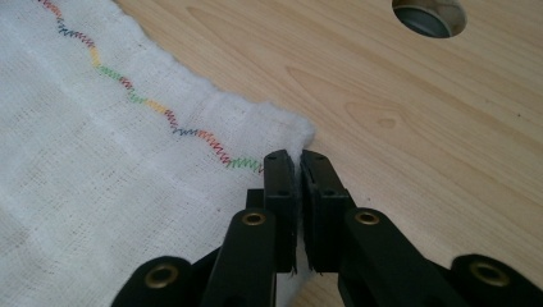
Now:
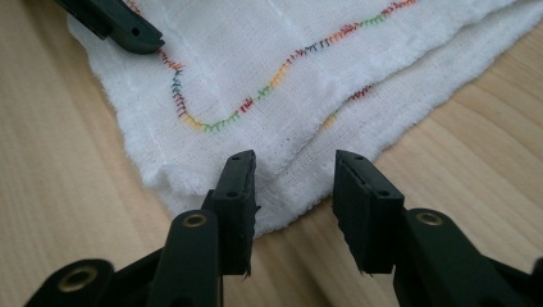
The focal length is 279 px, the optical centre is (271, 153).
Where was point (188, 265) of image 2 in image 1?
on the gripper
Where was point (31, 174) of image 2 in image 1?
out of view
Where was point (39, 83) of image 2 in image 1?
out of view
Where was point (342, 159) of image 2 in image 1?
on the gripper
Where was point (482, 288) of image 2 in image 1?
on the gripper
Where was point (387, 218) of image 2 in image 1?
on the gripper
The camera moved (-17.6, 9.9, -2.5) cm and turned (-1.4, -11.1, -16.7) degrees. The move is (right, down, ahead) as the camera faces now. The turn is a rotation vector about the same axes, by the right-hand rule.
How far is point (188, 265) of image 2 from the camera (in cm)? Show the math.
Same point in image 1: it moves with the camera, so can't triangulate
Depth ≈ 5.2 cm
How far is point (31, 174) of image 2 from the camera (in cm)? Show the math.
Same point in image 1: out of view, so can't triangulate
Depth ≈ 11.8 cm
